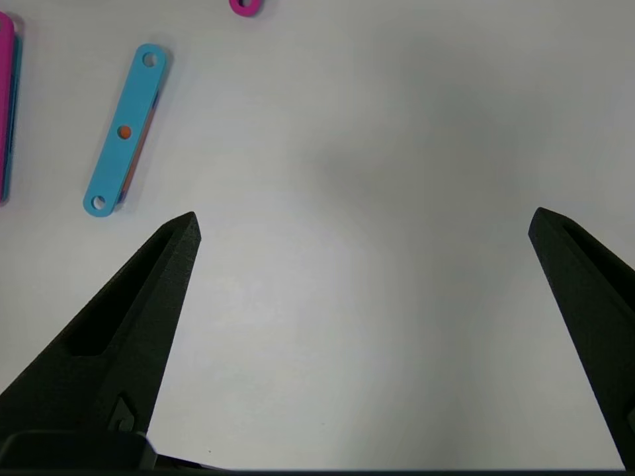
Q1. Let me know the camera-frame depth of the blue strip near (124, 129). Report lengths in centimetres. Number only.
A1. 29.4

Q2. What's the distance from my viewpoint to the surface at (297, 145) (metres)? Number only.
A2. 0.301

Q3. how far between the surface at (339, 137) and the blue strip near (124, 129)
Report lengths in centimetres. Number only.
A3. 14.6

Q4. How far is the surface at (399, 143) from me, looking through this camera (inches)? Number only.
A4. 11.8

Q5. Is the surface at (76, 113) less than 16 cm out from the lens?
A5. No

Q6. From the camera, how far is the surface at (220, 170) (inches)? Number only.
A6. 11.9

